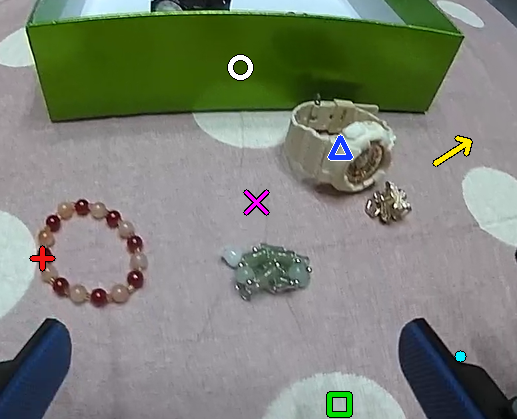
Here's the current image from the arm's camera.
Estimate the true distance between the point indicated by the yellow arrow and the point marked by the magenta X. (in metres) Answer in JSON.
{"answer_m": 0.185}

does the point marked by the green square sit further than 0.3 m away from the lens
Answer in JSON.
{"answer": false}

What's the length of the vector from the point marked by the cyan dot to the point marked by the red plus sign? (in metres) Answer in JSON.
{"answer_m": 0.216}

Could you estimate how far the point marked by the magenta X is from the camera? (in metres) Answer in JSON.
{"answer_m": 0.222}

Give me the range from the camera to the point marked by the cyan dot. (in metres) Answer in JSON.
{"answer_m": 0.185}

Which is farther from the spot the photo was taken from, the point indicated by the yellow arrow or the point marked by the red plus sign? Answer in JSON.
{"answer": "point indicated by the yellow arrow"}

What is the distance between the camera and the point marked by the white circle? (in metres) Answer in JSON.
{"answer_m": 0.232}

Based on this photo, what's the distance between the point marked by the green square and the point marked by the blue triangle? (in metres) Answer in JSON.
{"answer_m": 0.126}

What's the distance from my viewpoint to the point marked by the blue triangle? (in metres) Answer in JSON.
{"answer_m": 0.207}

